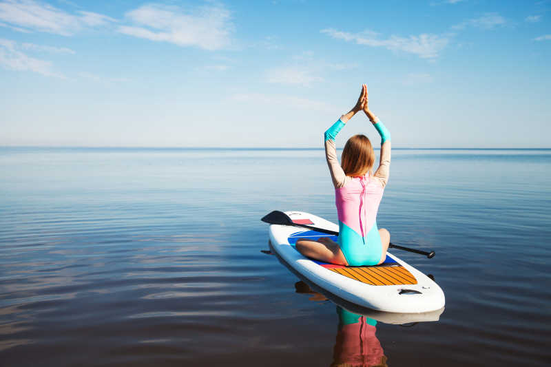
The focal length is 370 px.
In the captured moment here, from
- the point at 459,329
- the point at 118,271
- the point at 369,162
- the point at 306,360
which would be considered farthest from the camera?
the point at 118,271

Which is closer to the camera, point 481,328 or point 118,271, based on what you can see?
point 481,328

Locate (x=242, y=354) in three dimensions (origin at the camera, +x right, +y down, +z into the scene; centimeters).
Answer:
(-28, 142, 304)

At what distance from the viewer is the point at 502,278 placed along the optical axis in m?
4.82

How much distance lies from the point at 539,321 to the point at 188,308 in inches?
139

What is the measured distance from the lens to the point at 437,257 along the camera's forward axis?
584cm

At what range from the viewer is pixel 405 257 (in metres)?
5.93

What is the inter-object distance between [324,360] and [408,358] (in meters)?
0.69

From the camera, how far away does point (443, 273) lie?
201 inches

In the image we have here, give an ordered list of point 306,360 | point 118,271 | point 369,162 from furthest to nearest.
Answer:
point 118,271 > point 369,162 > point 306,360

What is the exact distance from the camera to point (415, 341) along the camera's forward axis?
325 centimetres

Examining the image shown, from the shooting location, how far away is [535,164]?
32.8 meters

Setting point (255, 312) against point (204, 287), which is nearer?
point (255, 312)

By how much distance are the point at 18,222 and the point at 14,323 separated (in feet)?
19.2

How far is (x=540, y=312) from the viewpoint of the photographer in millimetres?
3781

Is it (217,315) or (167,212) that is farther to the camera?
(167,212)

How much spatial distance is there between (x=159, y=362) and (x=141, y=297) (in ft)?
4.76

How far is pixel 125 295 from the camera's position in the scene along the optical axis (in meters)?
4.29

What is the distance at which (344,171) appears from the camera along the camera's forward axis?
4273 mm

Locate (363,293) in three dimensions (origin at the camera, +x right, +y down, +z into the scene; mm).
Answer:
(907, 1138, 3771)

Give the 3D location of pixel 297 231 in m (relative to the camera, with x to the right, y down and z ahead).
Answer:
(0.39, 0.86, 6.60)

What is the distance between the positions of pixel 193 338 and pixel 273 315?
85 centimetres

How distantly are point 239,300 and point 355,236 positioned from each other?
5.00 ft
